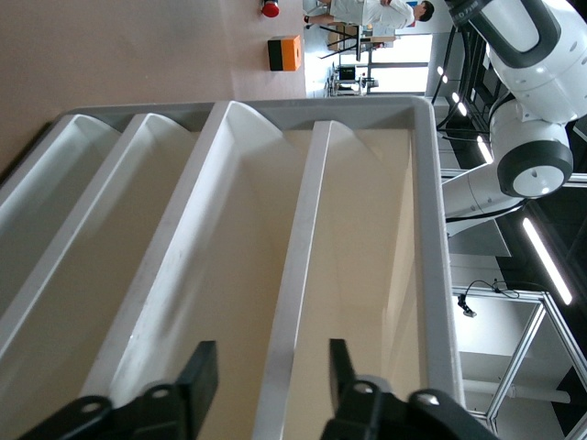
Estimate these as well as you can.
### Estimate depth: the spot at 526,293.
It's 68.8 inches away.

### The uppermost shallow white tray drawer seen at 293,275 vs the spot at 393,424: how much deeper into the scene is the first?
Looks like 2.7 inches.

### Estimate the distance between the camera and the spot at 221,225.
Approximately 8.8 inches.

